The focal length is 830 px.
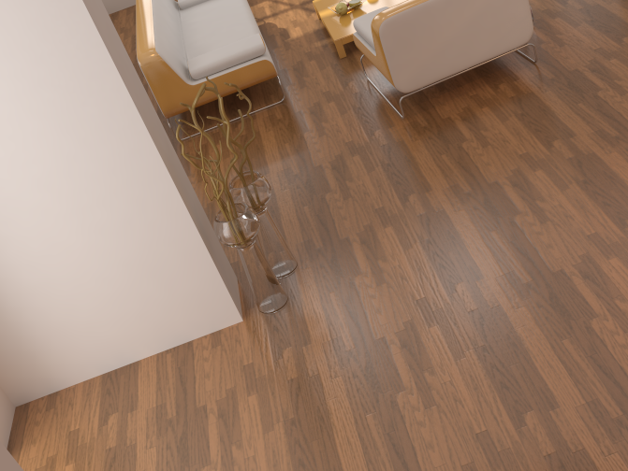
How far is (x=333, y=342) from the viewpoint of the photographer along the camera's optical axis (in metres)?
3.57

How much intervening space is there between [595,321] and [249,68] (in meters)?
3.16

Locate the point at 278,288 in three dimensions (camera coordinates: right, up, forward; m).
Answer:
(-0.16, -0.24, 3.84)

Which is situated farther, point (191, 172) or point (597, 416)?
point (191, 172)

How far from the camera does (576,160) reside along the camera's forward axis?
4.05 meters

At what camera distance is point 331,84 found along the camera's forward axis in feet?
18.6

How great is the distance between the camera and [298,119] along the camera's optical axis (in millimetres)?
5415

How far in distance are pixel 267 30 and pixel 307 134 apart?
2108 mm

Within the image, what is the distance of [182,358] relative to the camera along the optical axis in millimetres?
3825

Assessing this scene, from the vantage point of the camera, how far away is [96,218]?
349 centimetres

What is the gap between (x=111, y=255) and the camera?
142 inches

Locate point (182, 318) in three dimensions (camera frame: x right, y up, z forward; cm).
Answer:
(-60, -38, 383)

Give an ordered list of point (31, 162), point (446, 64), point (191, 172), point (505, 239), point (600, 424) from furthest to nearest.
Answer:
point (191, 172), point (446, 64), point (505, 239), point (31, 162), point (600, 424)

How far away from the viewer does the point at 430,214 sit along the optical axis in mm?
4083

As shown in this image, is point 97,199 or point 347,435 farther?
point 97,199

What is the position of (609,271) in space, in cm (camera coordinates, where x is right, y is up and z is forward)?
(121, -15, 336)

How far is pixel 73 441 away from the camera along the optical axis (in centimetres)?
362

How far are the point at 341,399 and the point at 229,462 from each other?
1.59ft

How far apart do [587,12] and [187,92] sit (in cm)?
269

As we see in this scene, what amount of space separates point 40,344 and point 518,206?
2278 mm

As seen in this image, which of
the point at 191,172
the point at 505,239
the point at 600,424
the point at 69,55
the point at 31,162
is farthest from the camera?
the point at 191,172

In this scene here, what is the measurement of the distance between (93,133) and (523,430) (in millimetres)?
1971

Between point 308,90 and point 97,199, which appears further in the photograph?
point 308,90
